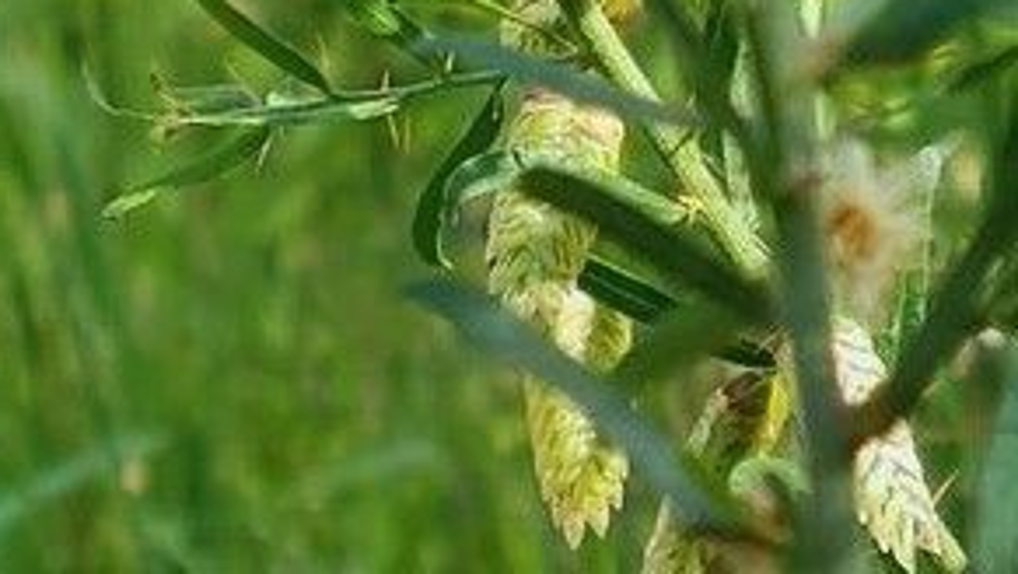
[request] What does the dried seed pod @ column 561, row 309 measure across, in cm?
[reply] 0.7 cm
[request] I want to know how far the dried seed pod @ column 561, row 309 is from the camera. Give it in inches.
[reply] 13.4 in
